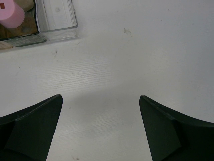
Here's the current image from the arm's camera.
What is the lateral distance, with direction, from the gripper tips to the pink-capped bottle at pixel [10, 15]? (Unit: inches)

left: 6.2 inches

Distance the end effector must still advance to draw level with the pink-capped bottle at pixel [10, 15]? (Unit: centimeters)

roughly 14.4 centimeters

